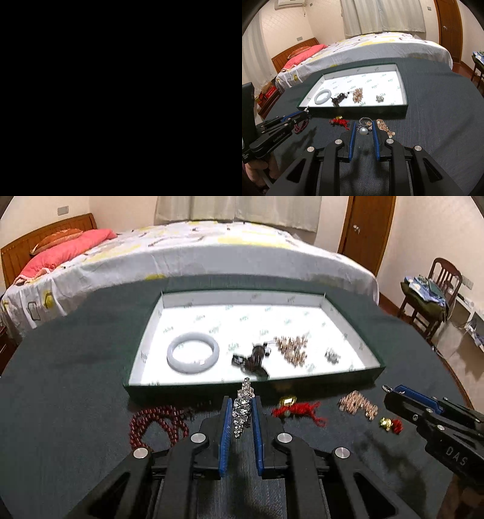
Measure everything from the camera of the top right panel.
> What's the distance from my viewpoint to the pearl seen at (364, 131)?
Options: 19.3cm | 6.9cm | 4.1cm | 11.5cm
11.5cm
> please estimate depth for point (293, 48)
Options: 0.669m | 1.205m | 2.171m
1.205m
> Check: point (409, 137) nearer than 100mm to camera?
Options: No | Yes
No
